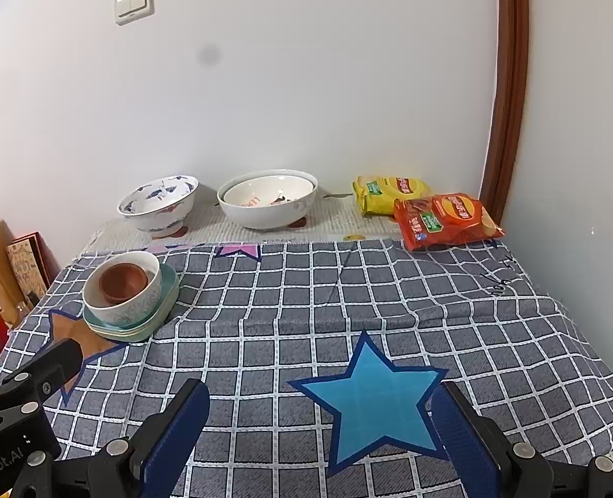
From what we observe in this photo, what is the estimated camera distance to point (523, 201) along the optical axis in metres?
0.605

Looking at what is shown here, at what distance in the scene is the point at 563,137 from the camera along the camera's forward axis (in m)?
0.440

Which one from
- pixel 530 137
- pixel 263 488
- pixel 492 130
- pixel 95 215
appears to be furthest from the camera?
pixel 95 215

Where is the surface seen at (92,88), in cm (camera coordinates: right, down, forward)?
(-49.2, -39.5, 54.0)

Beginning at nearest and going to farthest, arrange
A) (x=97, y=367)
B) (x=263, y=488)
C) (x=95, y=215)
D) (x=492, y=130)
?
(x=263, y=488) → (x=97, y=367) → (x=492, y=130) → (x=95, y=215)

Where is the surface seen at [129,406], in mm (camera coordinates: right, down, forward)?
(-206, 170, 286)

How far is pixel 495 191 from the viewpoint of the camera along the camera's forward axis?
68.7cm

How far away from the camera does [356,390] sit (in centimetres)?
30.5

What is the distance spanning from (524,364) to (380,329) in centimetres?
19.5

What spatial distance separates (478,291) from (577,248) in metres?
0.268

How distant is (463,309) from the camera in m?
0.373

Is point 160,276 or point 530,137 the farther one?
point 530,137

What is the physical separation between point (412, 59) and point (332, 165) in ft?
1.017

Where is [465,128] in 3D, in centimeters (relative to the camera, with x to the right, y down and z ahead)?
(36.8, -30.2, 64.7)

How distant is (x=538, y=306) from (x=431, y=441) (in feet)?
0.943

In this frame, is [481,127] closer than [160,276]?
No

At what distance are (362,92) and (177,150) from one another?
1.377 feet

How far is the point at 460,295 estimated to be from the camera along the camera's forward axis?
410 mm

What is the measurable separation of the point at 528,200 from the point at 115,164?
3.168ft

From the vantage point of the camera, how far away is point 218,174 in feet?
2.281

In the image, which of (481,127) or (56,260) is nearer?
(481,127)

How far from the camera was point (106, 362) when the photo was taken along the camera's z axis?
1.127ft

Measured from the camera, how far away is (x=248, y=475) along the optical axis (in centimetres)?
22.8
